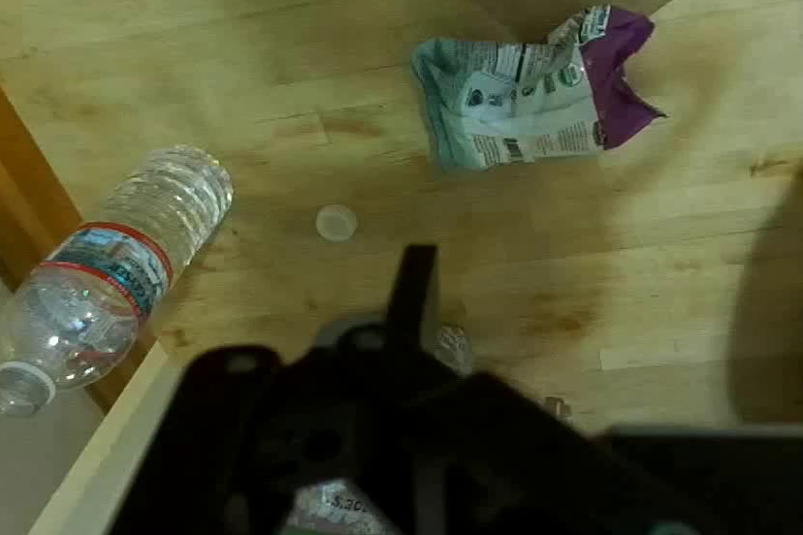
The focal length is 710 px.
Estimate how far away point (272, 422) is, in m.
0.102
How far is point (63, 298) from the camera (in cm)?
35.3
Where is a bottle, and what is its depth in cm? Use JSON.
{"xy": [76, 313], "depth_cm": 35.4}
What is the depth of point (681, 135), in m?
0.447
